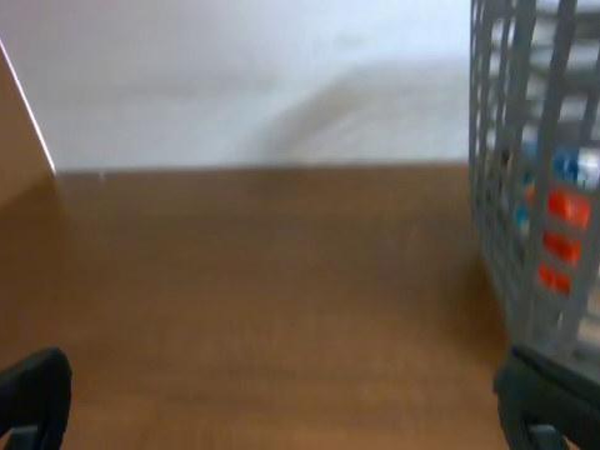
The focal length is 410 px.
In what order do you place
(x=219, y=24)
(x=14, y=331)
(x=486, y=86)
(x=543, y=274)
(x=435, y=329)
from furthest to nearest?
(x=219, y=24), (x=14, y=331), (x=435, y=329), (x=486, y=86), (x=543, y=274)

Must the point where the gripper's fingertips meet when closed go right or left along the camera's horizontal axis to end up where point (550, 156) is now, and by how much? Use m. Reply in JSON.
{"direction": "right", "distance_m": 0.123}

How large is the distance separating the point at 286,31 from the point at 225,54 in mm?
92

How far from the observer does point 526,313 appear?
256mm

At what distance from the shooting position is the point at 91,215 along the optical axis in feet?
1.82

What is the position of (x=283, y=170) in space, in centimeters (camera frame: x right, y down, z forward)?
(-2.6, -8.3, 62.5)

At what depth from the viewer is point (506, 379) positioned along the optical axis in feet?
0.29

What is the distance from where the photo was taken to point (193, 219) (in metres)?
0.52

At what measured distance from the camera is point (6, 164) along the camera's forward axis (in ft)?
2.03

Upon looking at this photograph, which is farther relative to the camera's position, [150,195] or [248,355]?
[150,195]

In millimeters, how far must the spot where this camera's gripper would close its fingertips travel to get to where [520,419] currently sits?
49

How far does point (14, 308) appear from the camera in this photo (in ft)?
1.29

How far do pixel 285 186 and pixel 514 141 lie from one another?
14.26 inches

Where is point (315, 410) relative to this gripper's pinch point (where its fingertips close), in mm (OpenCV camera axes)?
(12, 91, 176)

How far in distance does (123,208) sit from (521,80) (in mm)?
505

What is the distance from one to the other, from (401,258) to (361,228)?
2.77 inches

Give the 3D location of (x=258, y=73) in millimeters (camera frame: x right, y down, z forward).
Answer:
(-59, -213, 570)

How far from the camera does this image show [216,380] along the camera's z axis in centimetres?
30.0

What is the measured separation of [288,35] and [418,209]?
28.5 centimetres

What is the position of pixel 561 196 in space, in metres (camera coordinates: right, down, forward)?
(0.129, -0.014, 0.199)

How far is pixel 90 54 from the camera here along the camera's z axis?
0.59m

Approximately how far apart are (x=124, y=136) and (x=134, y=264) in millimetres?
303

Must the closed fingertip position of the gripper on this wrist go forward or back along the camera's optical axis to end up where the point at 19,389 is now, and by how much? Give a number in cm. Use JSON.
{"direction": "back", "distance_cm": 2.8}

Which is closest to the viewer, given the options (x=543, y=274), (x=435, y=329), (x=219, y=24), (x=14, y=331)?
(x=543, y=274)

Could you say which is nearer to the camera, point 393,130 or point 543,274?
point 543,274

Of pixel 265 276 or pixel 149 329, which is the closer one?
pixel 149 329

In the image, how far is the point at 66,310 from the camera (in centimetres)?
38.5
